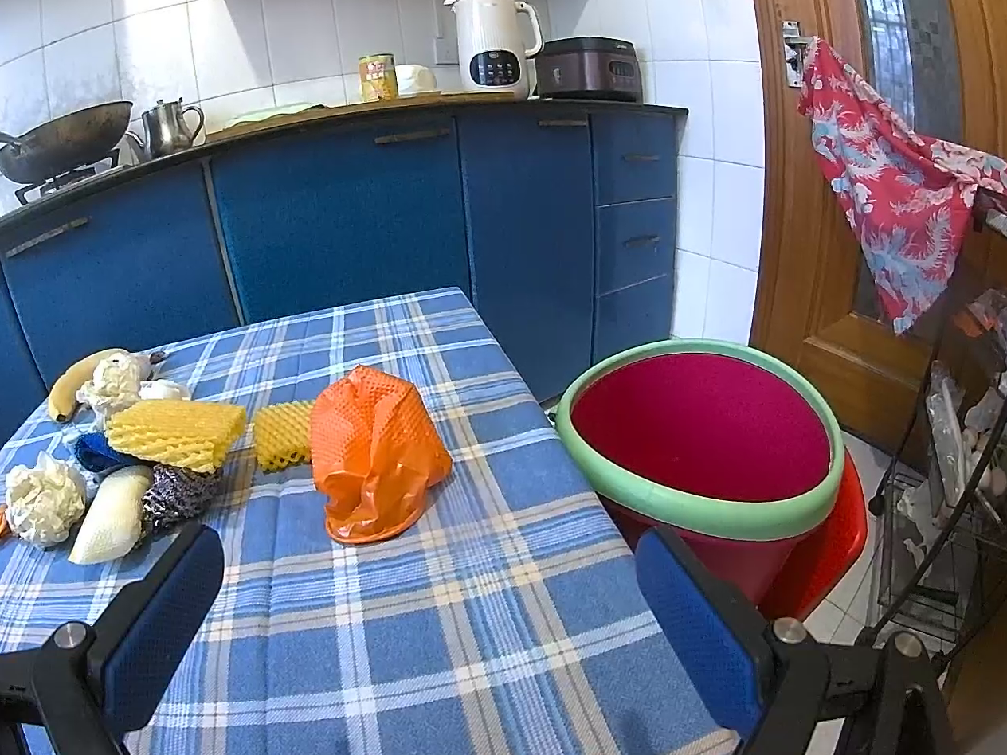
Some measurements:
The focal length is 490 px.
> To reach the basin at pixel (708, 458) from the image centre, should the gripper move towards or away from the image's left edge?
Away from
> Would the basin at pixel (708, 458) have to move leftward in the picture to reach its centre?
Yes
